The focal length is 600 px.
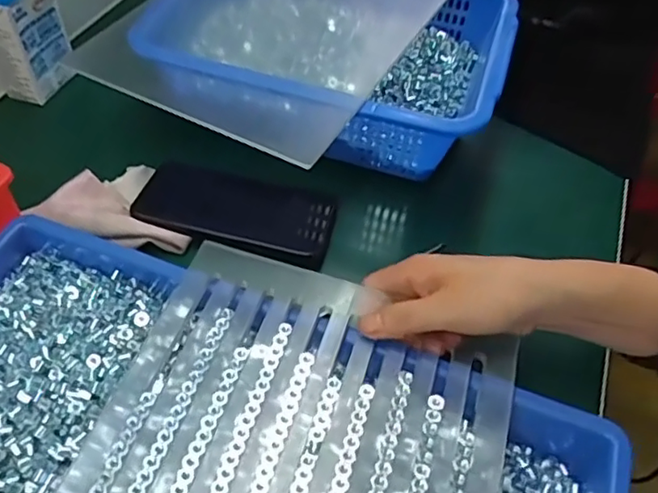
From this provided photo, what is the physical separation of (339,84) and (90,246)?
0.828 ft

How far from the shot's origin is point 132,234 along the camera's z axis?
0.456m

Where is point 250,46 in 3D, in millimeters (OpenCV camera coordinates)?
(-72, -183, 539)

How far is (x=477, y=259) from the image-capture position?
37.4cm

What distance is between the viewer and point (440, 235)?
636mm

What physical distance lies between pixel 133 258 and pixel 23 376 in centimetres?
10.2

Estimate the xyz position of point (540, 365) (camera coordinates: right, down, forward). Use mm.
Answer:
(144, 82, 429)

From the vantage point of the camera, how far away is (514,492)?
14.15 inches

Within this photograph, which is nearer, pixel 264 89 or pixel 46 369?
pixel 46 369

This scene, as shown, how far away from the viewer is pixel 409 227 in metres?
0.633

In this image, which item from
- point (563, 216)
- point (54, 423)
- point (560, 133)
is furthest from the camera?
point (560, 133)

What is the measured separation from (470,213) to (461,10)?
0.656ft

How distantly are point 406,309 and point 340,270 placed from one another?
0.777 feet

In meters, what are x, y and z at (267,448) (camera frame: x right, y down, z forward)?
(-0.037, 0.120, 0.361)

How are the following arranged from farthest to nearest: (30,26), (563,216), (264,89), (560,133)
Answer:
(560,133) > (563,216) > (30,26) > (264,89)

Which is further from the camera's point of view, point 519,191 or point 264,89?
point 519,191

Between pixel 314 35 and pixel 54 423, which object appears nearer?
pixel 54 423

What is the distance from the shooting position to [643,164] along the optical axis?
147.7 cm

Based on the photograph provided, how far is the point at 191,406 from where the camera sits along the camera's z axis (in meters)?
0.371

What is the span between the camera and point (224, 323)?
371 millimetres

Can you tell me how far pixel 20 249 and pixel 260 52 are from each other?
265mm

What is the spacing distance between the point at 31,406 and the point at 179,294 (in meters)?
0.115

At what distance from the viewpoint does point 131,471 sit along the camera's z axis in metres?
0.350
